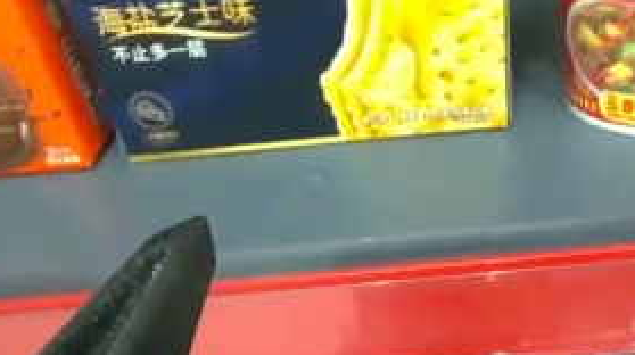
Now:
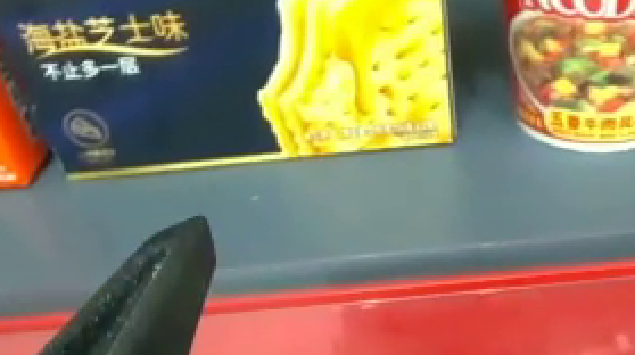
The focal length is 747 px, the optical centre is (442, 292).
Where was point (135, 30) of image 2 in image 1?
[204, 14]
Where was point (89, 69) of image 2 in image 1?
[158, 52]
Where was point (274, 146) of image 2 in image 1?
[333, 129]
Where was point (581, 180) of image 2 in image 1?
out of view
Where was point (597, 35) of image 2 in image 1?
out of view
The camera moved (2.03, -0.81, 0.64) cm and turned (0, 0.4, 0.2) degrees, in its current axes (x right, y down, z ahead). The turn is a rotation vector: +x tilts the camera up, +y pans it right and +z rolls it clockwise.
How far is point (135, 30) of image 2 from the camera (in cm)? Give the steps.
In image 1: (204, 14)
Lens distortion: small
With the camera's turn undone = (204, 14) rotated by (0, -0.4, -0.2) degrees = (197, 14)
Disparity in x = 197 - 135 = 62 px
Pixels from centre = 197 - 442 = -245 px
Depth = (focal length × move right - pixels from centre × move ahead) / disparity = (747 × 2.03 - (-245) × 0.64) / 62 = (1516.41 - (-156.8)) / 62 = 1673.21 / 62 = 27.0 cm
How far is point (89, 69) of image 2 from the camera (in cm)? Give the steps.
In image 1: (158, 52)
Lens distortion: small
With the camera's turn undone = (158, 52) rotated by (0, -0.4, -0.2) degrees = (151, 52)
Disparity in x = 151 - 89 = 62 px
Pixels from centre = 151 - 442 = -291 px
Depth = (focal length × move right - pixels from centre × move ahead) / disparity = (747 × 2.03 - (-291) × 0.64) / 62 = (1516.41 - (-186.24)) / 62 = 1702.65 / 62 = 27.5 cm
